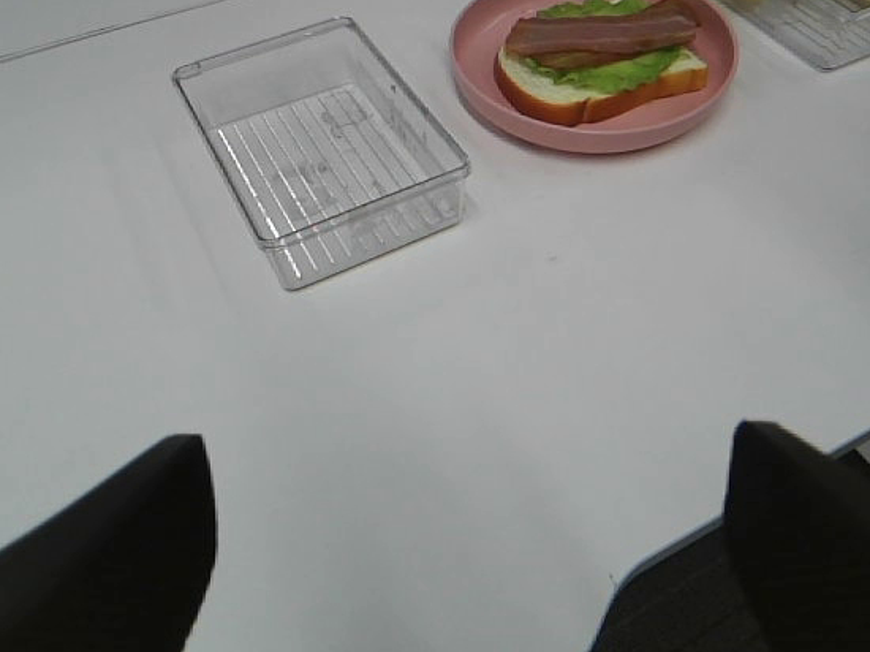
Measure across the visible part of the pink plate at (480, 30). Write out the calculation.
True size ≈ 20.5 cm
Edges: (453, 60), (737, 60)
Apparent size = 737 - 453 = 284 px
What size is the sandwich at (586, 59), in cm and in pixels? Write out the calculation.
True size ≈ 14.5 cm
Edges: (497, 81), (694, 34)
Apparent size = sqrt((694 - 497)^2 + (81 - 34)^2) = 203 px
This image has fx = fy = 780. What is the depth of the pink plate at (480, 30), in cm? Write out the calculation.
Distance from the camera = focal length * true size / apparent size = 780 * 20.5 / 284 = 56.3 cm
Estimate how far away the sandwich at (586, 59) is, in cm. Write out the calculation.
Distance from the camera = focal length * true size / apparent size = 780 * 14.5 / 203 = 55.7 cm
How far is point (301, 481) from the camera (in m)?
0.386
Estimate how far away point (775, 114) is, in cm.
56.1
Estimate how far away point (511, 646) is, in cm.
33.4
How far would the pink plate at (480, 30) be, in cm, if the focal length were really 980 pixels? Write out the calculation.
Distance from the camera = focal length * true size / apparent size = 980 * 20.5 / 284 = 70.7 cm
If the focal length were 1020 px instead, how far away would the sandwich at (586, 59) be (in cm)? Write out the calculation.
Distance from the camera = focal length * true size / apparent size = 1020 * 14.5 / 203 = 72.9 cm
